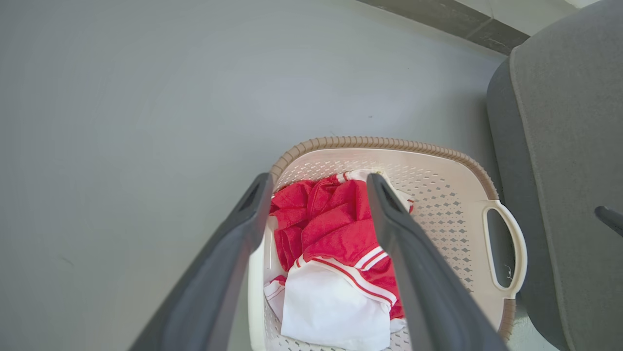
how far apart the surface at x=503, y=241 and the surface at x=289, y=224 About 36.9 cm
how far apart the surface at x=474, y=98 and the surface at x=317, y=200 About 40.5 cm
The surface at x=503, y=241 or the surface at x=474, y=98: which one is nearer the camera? The surface at x=503, y=241
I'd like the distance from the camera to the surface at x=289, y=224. About 27.3 cm
